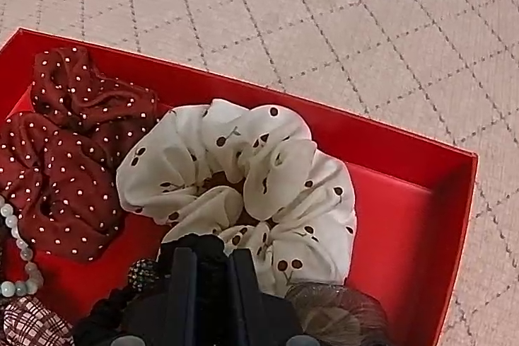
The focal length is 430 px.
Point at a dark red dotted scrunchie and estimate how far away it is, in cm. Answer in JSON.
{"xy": [64, 170], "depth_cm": 17.0}
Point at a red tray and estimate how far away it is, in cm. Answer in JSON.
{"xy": [460, 227], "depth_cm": 12.9}
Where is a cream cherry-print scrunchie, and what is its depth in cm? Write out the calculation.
Position in the image: (248, 185)
Edge pixels: (145, 135), (353, 238)
Size in the image = √((353 - 145)² + (238 - 135)²) = 232 px
Actual size ≈ 8.8 cm
Depth = focal length × actual size / size in the image = 430 × 8.8 / 232 = 16.3 cm
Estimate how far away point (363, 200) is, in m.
0.171
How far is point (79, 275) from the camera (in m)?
0.173
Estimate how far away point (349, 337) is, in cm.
11.1
